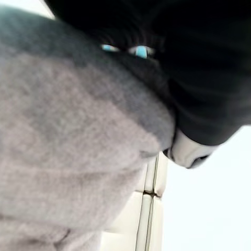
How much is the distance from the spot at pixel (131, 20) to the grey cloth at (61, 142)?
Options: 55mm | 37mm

55mm

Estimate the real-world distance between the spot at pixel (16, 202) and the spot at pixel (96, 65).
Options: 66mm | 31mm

66mm

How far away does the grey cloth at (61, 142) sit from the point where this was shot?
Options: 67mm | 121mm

67mm

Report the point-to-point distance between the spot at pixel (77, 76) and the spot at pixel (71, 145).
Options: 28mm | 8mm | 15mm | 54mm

28mm

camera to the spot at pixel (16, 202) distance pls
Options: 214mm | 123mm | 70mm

70mm

